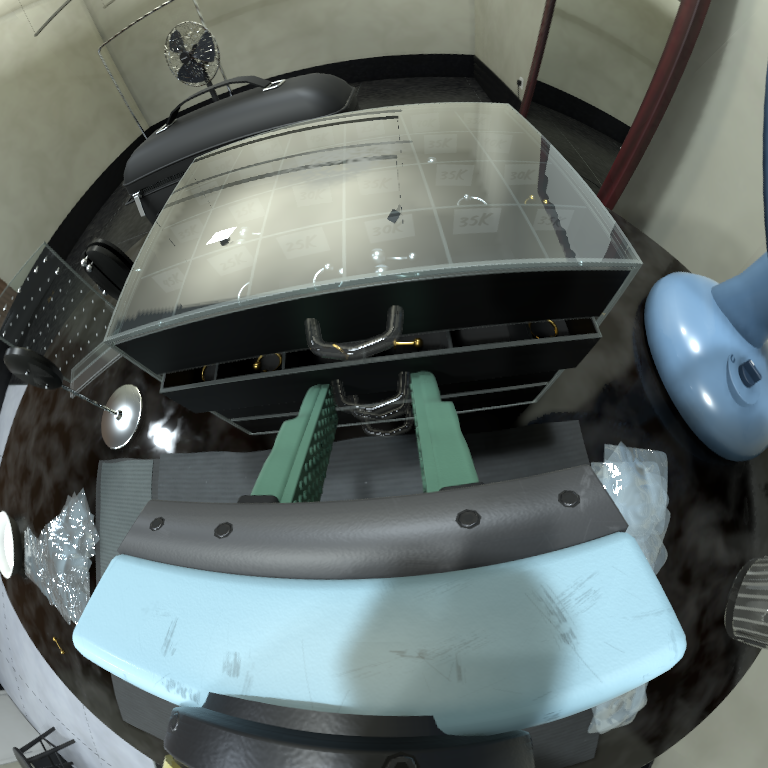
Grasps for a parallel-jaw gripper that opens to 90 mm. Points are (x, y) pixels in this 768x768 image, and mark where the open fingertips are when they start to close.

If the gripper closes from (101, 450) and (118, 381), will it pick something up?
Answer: Yes

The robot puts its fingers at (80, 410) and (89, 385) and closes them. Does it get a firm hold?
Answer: Yes

